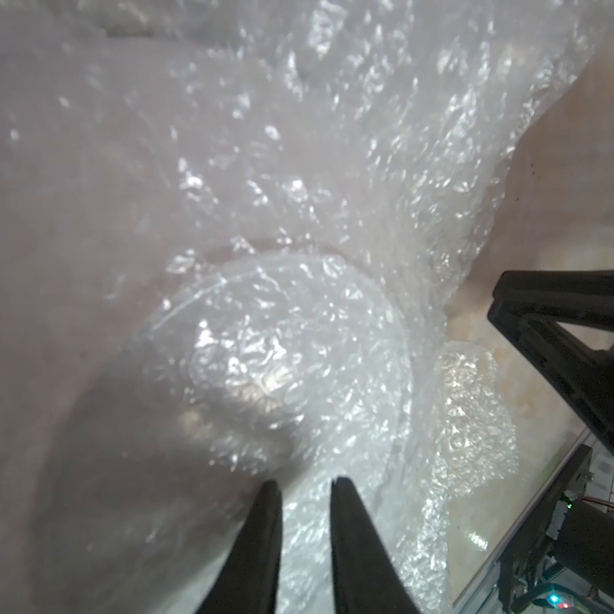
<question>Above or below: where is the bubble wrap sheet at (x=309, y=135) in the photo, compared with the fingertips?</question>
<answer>above</answer>
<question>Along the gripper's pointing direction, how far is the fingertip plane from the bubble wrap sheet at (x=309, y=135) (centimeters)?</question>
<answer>3.0 cm</answer>
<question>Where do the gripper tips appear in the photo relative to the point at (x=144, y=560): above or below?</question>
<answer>above</answer>
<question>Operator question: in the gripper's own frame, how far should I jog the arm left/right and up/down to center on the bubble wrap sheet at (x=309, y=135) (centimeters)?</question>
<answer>right: 0.2 cm, up: 8.4 cm</answer>
